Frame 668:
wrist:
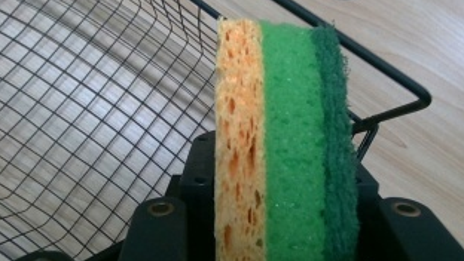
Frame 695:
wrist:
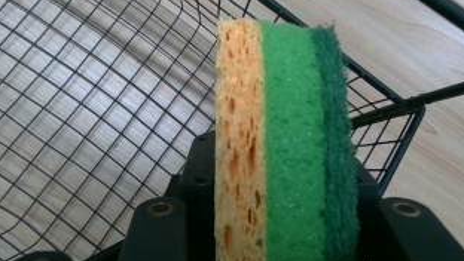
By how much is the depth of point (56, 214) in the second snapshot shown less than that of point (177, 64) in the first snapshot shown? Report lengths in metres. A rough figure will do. 0.06 m
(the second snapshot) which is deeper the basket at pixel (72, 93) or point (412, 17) point (412, 17)
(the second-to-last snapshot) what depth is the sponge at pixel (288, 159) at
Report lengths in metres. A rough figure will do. 0.07 m
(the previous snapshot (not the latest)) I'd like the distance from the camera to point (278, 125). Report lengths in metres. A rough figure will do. 0.07 m
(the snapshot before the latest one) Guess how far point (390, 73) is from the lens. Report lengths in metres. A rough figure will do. 0.10 m
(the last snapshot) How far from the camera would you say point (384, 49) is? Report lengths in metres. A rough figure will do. 0.21 m
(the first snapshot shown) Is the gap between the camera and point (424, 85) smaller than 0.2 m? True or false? false
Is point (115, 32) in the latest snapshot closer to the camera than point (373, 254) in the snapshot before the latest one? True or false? false
